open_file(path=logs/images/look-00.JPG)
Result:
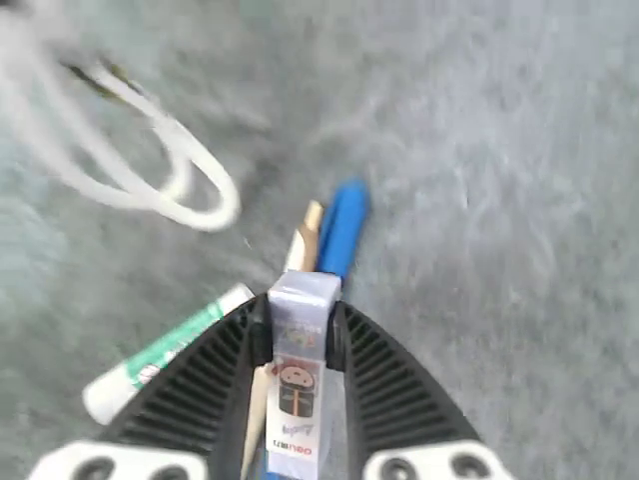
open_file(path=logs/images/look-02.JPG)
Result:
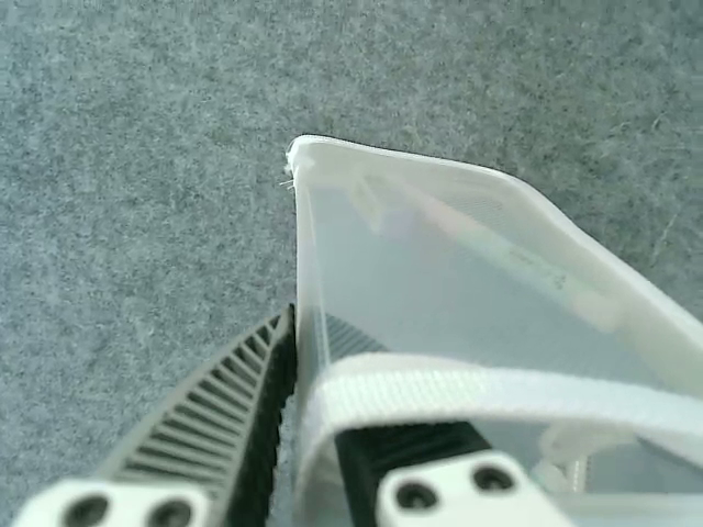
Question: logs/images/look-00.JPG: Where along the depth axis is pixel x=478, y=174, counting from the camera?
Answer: Pixel x=478, y=174 sits about 21.1 centimeters away.

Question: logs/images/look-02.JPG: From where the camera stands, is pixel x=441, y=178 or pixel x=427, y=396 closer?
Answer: Pixel x=427, y=396, it seems.

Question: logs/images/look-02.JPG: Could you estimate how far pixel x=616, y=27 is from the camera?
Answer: It's 29.0 centimeters away.

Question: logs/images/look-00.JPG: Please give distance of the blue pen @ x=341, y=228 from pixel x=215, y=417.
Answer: 12.7 centimeters or so.

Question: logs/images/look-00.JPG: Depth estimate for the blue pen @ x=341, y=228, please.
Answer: About 20.4 centimeters.

